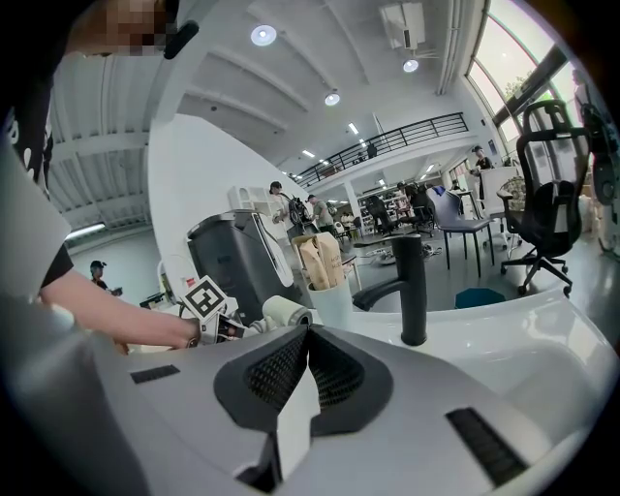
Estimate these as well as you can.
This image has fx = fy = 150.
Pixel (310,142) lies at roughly 593 centimeters from the camera.
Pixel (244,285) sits 100 centimeters from the camera.
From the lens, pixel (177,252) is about 97 centimeters away.
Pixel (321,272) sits 24 centimeters from the camera.
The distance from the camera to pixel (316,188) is 611 centimeters.
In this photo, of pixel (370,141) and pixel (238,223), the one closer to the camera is pixel (238,223).
